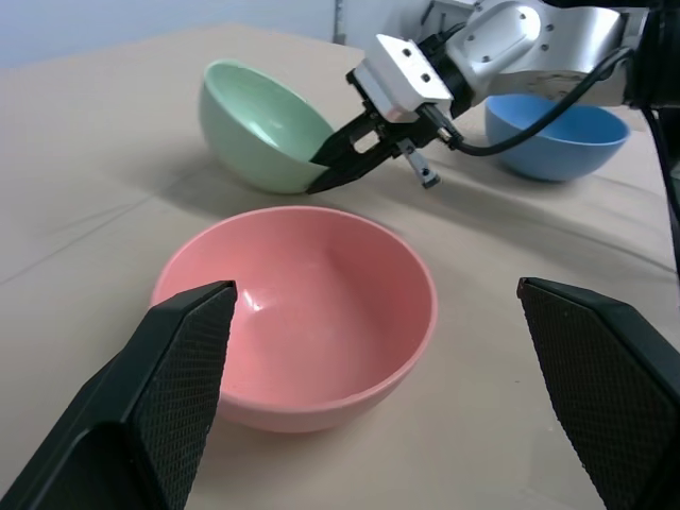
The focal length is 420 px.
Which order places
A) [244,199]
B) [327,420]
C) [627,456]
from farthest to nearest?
[244,199], [327,420], [627,456]

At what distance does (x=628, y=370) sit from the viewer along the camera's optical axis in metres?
0.07

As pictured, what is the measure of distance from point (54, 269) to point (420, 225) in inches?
10.64

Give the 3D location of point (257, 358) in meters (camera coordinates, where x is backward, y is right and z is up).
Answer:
(-0.231, -0.045, -0.056)

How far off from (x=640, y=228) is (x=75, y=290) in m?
0.45

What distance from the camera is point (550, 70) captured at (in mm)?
281

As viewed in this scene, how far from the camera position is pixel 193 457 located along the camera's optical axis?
74 mm

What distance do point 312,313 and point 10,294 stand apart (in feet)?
0.64

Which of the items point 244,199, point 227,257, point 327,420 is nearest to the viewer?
point 327,420

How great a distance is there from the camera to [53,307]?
25.6 cm

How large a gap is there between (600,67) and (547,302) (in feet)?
0.84

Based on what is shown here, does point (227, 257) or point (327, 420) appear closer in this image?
point (327, 420)

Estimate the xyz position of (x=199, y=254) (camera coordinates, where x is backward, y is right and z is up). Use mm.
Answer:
(-224, -75, 1)

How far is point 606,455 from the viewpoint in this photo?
70mm

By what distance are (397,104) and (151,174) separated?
0.24 meters

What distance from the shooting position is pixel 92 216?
1.096 feet

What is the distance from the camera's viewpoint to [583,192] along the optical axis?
406mm

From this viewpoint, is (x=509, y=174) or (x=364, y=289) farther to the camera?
(x=509, y=174)

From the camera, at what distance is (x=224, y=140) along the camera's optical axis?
30.3 centimetres

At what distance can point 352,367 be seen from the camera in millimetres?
231

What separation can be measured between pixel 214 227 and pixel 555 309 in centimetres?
18.7

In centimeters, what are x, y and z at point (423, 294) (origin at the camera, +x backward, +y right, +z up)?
(-21.6, 4.3, -2.0)

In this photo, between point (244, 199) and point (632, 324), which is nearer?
point (632, 324)
